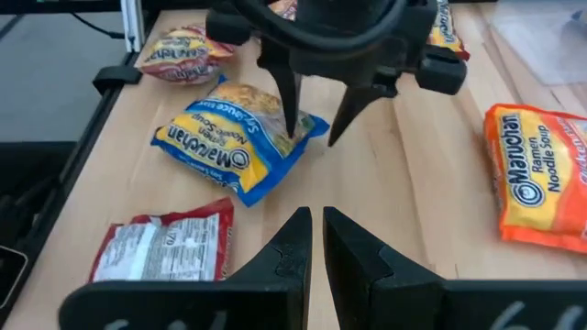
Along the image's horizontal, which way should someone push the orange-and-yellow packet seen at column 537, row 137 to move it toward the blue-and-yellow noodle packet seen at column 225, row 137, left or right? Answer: Left
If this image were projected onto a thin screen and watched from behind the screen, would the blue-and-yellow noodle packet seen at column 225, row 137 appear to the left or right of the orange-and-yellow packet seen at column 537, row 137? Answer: Right
